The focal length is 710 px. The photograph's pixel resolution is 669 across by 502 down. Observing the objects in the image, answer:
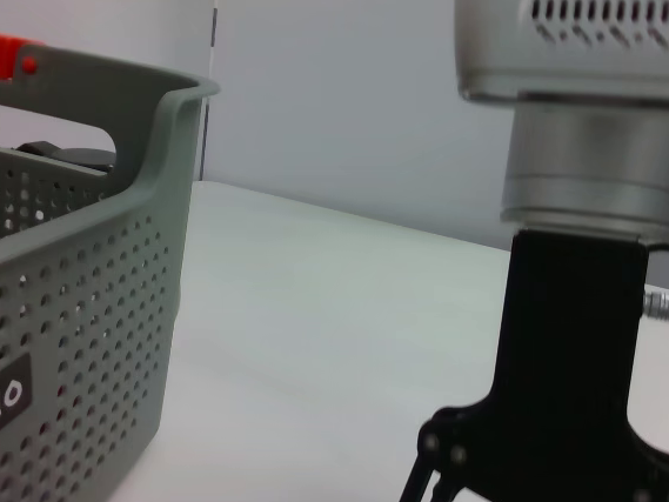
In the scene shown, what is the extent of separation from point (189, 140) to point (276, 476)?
0.181m

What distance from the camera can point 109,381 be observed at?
30.5cm

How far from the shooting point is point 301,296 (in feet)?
1.999

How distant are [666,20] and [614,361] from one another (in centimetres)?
9.9

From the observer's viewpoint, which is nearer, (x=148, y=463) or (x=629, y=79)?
(x=629, y=79)

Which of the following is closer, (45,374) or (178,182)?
(45,374)

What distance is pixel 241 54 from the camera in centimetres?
85.6

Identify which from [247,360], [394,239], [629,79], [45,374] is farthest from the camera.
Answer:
[394,239]

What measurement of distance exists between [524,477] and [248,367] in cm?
27.5

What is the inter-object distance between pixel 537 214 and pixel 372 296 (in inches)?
16.19

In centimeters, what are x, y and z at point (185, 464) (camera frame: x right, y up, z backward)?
(-7.8, -11.2, -37.6)

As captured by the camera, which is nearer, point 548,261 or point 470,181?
point 548,261

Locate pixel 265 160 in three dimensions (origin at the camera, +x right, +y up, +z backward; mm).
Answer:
(-87, 114, -895)

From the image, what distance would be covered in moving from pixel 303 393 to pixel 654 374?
293 millimetres

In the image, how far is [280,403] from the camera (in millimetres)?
446

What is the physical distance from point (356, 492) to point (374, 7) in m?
0.590

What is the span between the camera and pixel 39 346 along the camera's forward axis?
0.246 meters

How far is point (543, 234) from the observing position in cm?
22.7

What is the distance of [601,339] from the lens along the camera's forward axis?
22.3 centimetres

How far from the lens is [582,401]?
226mm

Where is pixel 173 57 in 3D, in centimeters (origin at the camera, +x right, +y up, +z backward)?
(-18.7, 22.6, -83.0)

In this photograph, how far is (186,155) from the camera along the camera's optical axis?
1.076 feet

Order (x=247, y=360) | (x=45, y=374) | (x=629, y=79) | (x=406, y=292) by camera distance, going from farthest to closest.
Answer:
(x=406, y=292), (x=247, y=360), (x=45, y=374), (x=629, y=79)
